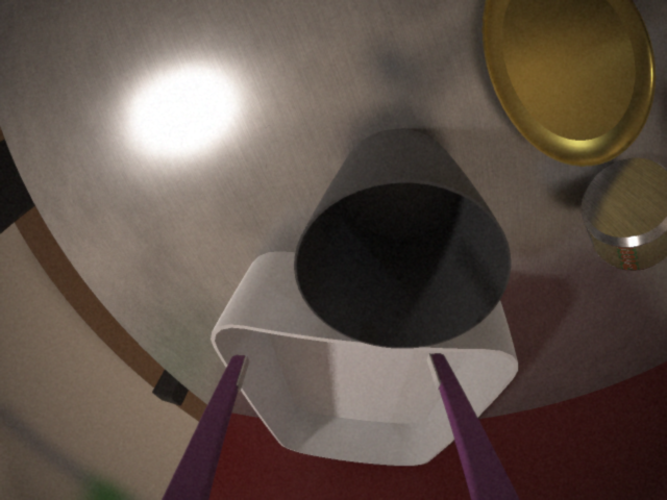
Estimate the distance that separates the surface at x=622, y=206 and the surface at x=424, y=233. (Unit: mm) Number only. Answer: 157
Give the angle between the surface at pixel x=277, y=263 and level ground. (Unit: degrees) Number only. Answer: 90
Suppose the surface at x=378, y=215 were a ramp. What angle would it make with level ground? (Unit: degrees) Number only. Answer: 0
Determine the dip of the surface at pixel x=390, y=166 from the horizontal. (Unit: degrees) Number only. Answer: 88
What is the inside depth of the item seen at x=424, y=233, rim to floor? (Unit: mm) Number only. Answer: 101
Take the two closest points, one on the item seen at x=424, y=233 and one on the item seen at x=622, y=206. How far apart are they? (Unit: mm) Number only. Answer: 94
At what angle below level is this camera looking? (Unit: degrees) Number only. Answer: 52
